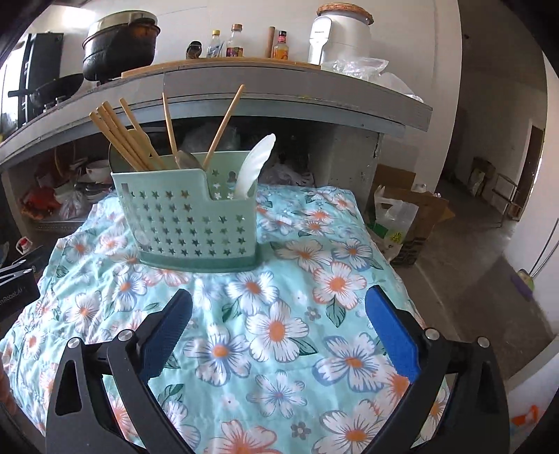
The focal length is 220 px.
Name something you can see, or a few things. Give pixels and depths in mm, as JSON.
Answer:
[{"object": "holder", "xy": [188, 223], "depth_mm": 230}, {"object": "cloth", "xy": [279, 331], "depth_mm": 204}, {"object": "white spoon", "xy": [253, 167], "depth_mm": 203}]

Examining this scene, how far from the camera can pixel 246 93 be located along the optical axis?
34.3 centimetres

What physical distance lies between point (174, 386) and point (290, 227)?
28.2cm

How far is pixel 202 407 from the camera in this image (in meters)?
0.14

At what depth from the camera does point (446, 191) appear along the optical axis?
246.5 centimetres

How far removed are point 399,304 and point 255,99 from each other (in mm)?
428

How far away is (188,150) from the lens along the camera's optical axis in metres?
0.56

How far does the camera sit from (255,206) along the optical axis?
0.777ft

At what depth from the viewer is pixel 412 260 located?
1027 millimetres

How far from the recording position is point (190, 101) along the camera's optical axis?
34.4cm

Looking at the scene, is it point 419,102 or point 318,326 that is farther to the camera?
point 419,102

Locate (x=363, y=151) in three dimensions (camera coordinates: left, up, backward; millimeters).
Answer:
(-218, 198, -482)

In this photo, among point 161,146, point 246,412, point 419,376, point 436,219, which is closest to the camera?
point 419,376

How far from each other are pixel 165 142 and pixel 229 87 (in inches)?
22.40

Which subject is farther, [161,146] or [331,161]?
[161,146]

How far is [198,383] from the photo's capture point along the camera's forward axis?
156 millimetres

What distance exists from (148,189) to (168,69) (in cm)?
28.9

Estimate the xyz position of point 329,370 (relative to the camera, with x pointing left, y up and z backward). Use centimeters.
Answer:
(-5.0, -13.4, -16.9)
